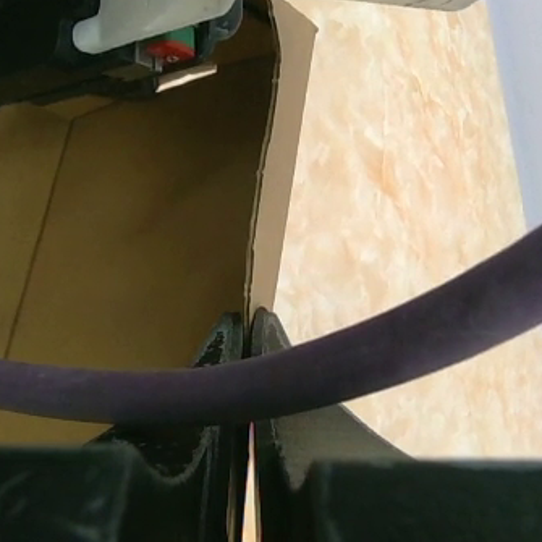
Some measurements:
axial distance tip to the cardboard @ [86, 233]:
65 mm
the cardboard lateral position vs fingertips:
left 58 mm
